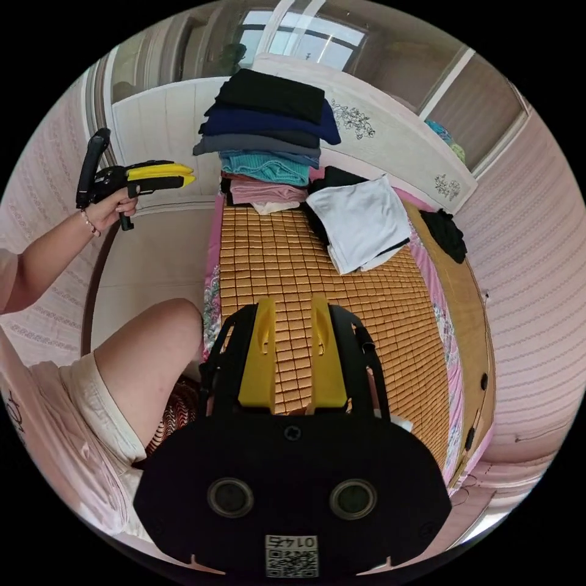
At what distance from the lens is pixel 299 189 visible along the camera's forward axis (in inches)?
17.33

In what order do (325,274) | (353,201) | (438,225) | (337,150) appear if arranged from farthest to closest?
(438,225) → (337,150) → (325,274) → (353,201)

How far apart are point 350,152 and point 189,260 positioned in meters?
1.110

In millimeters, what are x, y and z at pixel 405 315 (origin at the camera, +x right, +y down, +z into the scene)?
(399, 60, 539)

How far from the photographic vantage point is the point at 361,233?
1.272 ft

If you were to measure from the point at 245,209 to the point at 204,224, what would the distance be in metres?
0.801

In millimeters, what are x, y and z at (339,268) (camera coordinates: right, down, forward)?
(110, -72, 406)

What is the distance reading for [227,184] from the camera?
0.393 meters

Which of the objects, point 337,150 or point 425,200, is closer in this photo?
point 337,150

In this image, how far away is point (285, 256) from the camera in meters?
0.464

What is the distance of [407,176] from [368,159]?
1.067ft

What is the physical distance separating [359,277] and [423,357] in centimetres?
39.6

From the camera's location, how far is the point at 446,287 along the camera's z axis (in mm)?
732

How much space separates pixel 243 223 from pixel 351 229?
30.4cm

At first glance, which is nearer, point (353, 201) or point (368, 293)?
point (353, 201)

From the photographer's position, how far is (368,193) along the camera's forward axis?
39.5cm

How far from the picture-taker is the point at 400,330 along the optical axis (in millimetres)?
506

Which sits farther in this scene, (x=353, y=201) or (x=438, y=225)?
(x=438, y=225)

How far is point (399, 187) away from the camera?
85.6 cm

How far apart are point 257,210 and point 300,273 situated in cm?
24.0

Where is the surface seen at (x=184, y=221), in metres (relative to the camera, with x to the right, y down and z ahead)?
(-0.798, -0.561, 1.022)

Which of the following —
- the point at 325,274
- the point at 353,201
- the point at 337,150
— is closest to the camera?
the point at 353,201

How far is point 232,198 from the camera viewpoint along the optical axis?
1.430 feet
